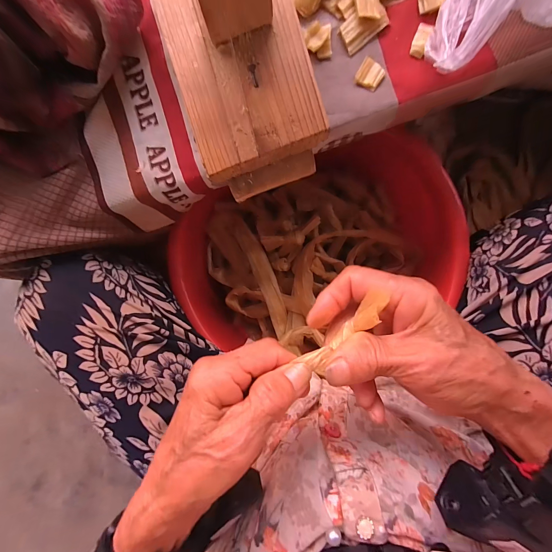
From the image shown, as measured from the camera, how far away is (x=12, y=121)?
0.21 m

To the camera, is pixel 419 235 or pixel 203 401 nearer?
pixel 203 401

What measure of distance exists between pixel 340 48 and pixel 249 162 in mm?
127

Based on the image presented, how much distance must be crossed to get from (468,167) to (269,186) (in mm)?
540

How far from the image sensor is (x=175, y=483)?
14.7cm

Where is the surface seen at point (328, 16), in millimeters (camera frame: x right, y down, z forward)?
(41, -202, 232)

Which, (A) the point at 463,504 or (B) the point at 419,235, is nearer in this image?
(A) the point at 463,504

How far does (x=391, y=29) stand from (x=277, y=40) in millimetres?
102

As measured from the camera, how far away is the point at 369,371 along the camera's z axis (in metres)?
0.16

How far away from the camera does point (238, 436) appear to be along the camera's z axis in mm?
147

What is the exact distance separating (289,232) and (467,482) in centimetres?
26.8

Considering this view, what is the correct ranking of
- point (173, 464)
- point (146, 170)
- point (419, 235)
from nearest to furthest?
point (173, 464)
point (146, 170)
point (419, 235)

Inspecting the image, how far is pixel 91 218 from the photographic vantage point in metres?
0.25

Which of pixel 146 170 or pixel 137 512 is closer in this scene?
pixel 137 512

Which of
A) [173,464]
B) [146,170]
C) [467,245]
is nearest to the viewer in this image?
[173,464]

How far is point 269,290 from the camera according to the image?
365mm

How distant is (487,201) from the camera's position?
582 mm

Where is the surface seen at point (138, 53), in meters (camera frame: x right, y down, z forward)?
(-0.109, -0.177, 0.236)

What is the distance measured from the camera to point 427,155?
335mm

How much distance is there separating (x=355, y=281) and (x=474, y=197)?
554 millimetres

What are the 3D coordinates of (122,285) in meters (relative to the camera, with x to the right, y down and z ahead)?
(-0.138, 0.009, 0.268)

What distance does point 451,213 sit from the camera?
1.064 feet

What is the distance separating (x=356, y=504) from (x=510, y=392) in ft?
0.38
